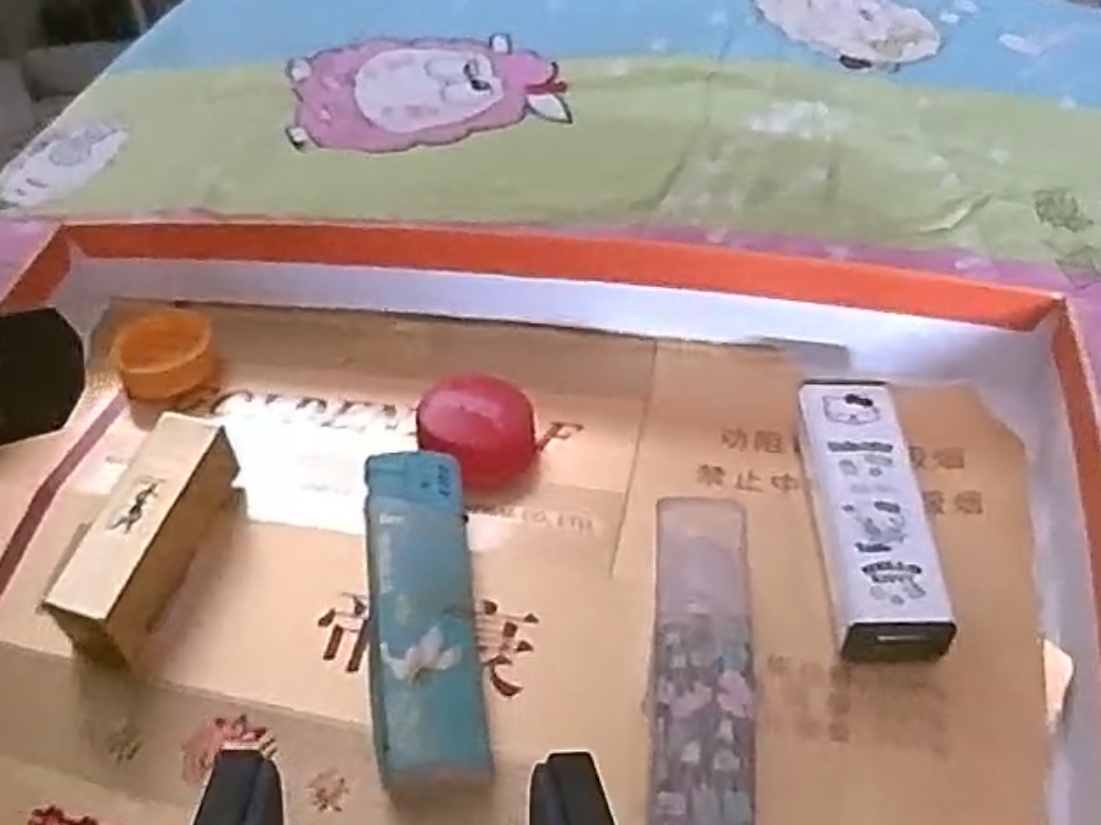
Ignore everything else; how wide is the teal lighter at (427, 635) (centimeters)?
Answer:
About 2.3 cm across.
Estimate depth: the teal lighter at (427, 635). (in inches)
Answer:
About 8.8 in from the camera.
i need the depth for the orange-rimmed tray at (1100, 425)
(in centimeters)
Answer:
The depth is 21.3 cm.
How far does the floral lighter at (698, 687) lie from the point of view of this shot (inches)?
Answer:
Roughly 7.8 in.
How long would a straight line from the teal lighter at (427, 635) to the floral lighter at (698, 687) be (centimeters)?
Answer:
5.8 cm
